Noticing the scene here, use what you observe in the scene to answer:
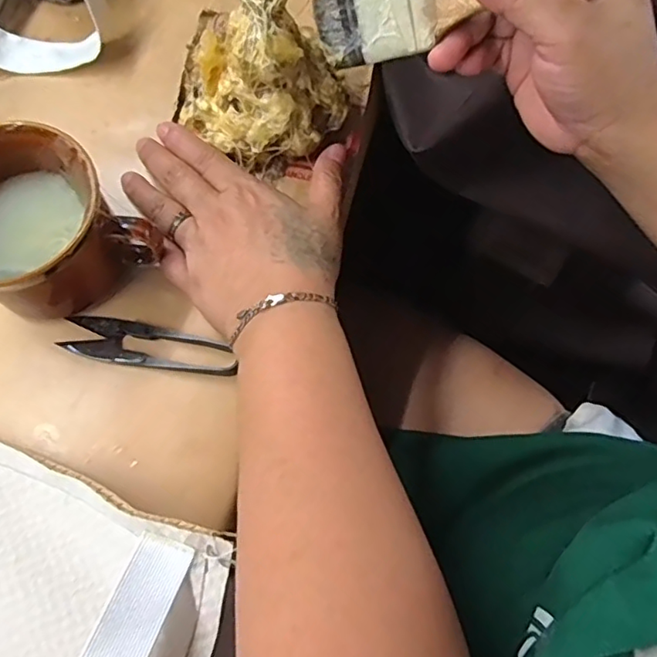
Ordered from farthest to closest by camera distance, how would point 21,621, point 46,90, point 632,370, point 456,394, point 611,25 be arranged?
point 632,370 > point 456,394 > point 46,90 > point 21,621 > point 611,25

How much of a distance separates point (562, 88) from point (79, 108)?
0.929 ft

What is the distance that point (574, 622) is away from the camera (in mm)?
182

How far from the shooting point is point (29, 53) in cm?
36.6

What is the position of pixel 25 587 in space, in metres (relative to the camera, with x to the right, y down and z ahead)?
(-0.140, 0.119, 0.262)

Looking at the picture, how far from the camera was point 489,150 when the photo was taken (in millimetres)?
355

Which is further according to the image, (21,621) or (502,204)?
(502,204)

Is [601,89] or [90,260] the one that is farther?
[90,260]

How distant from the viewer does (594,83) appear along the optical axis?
23.2cm

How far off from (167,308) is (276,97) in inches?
5.03

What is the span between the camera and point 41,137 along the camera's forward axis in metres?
0.281

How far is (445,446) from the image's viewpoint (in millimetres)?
385

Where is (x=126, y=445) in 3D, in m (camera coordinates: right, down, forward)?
(-0.104, 0.060, 0.292)

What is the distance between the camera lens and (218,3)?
385 millimetres

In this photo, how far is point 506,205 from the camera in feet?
1.283

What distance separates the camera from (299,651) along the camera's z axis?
0.566 feet

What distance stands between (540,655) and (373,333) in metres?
0.317

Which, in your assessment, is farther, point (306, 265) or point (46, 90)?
point (46, 90)

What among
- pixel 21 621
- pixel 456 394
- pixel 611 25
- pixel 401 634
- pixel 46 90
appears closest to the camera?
pixel 401 634

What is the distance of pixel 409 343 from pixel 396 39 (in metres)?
0.270

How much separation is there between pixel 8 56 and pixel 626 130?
0.364 m

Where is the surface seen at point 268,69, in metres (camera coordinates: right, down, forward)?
(-0.031, -0.131, 0.288)

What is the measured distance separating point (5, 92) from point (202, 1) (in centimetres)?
14.3
